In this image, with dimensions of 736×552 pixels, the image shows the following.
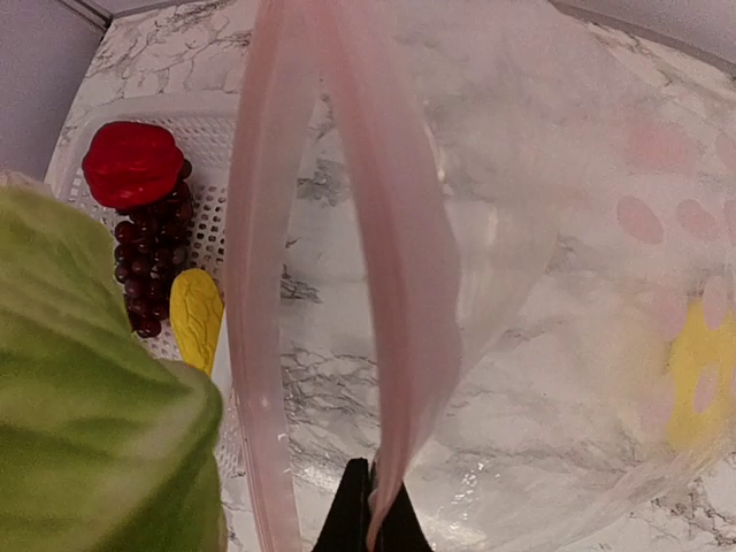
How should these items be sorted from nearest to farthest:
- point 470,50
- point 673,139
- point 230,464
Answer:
point 673,139 < point 470,50 < point 230,464

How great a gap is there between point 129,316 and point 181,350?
83 millimetres

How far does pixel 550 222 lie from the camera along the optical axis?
0.946 feet

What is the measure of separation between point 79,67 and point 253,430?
70.0 centimetres

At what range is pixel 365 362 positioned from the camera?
1.010 ft

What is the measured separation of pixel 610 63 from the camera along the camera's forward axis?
27.1 cm

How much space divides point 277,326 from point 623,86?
0.37m

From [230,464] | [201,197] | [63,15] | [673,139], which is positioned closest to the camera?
[673,139]

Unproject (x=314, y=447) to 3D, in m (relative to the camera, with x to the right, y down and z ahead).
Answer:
(-0.037, 0.148, 0.313)

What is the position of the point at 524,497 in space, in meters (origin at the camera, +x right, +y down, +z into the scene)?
(0.132, 0.177, 0.260)

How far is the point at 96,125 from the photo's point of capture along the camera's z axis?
0.31 meters

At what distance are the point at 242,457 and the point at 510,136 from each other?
1.218 ft

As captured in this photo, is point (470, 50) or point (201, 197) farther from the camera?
point (201, 197)

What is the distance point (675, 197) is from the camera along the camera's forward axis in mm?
253

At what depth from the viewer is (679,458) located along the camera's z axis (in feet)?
0.72

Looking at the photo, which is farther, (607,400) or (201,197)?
(201,197)

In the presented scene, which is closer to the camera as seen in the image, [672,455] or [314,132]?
[672,455]

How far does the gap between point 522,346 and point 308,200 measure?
21.3 cm

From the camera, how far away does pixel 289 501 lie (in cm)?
31.4

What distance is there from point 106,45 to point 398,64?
0.52m

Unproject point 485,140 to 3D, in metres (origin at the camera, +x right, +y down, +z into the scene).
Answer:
(0.107, -0.110, 0.308)

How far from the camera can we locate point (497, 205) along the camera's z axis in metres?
0.30

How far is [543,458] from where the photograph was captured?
26.2 centimetres
